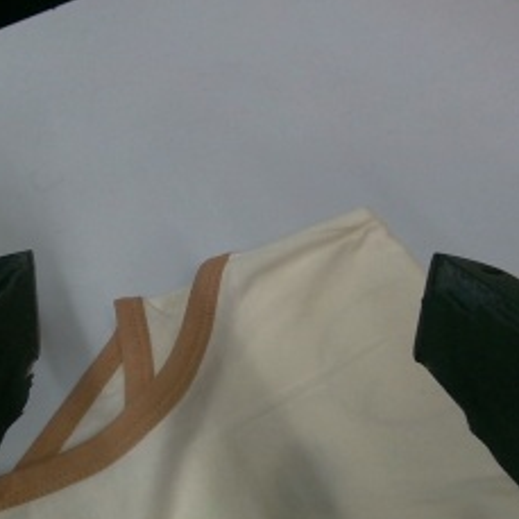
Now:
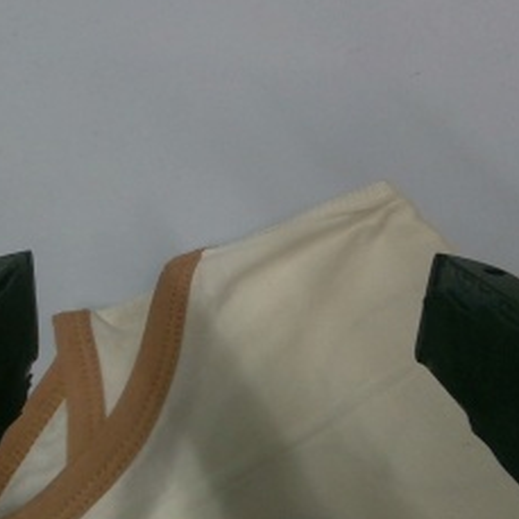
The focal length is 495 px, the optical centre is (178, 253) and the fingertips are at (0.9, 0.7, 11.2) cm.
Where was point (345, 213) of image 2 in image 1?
[336, 230]
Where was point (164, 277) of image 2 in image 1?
[200, 273]
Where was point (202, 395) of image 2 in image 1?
[229, 359]
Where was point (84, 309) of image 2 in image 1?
[139, 296]
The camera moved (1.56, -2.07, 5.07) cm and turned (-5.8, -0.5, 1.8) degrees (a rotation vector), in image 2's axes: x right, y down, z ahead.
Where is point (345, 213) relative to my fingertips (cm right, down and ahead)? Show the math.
Same point in image 1: (336, 230)
Lens distortion: small
Without the rotation = (336, 230) rotated by (5.8, 0.5, -1.8) degrees = (341, 174)
Parallax in y = 174 - 213 = -39 px
Pixels from centre = 174 - 253 = -79 px
Depth = (focal length * move down - pixels from centre * move ahead) / parallax = (495 * (-2.07) - (-79) * 5.07) / (-39) = (-1024.65 - (-400.53)) / (-39) = -624.12 / (-39) = 16.0 cm
Right of the camera = (x - centre x) * depth / focal length = (345 - 178) * 16.0 / 495 = 5.4 cm
Down from the camera = (y - centre y) * depth / focal length = (213 - 253) * 16.0 / 495 = -1.3 cm
Offset = (right, down, depth) - fingertips = (5.4, -1.3, 16.0) - (0.9, 0.7, 11.2) = (4.5, -2.0, 4.8) cm
Between the fingers? no
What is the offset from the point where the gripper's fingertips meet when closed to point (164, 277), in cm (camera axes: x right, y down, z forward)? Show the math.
Same point in image 1: (200, 273)
Lens distortion: small
Without the rotation = (200, 273) rotated by (5.8, 0.5, -1.8) degrees = (204, 222)
Parallax in y = 222 - 277 = -55 px
Pixels from centre = 222 - 253 = -31 px
Depth = (focal length * move down - pixels from centre * move ahead) / parallax = (495 * (-2.07) - (-31) * 5.07) / (-55) = (-1024.65 - (-157.17)) / (-55) = -867.48 / (-55) = 15.8 cm
Right of the camera = (x - centre x) * depth / focal length = (164 - 178) * 15.8 / 495 = -0.4 cm
Down from the camera = (y - centre y) * depth / focal length = (277 - 253) * 15.8 / 495 = 0.8 cm
Offset = (right, down, depth) - fingertips = (-0.4, 0.8, 15.8) - (0.9, 0.7, 11.2) = (-1.3, 0.1, 4.6) cm
Between the fingers? no
